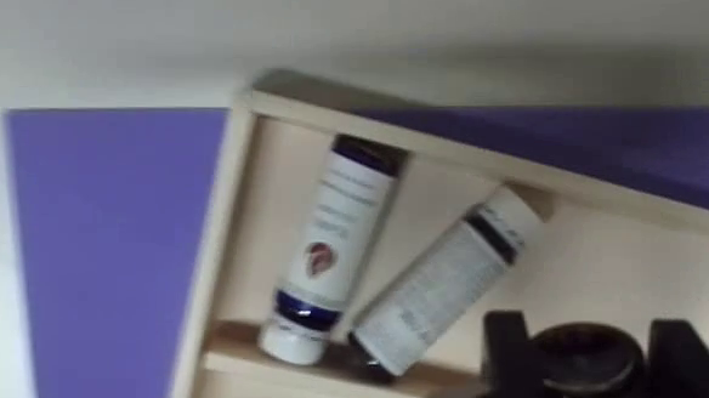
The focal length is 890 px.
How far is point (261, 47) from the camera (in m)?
0.30
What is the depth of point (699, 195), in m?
0.34
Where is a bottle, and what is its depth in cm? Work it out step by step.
Position in the image: (457, 269)
Edges: (355, 369), (537, 190)
Apparent span = √((537 − 355)² + (369 − 190)²) = 255 px
True span ≈ 9.2 cm
Distance = focal length × true span / apparent span = 890 × 9.2 / 255 = 32.1 cm
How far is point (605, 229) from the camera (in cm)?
32.9
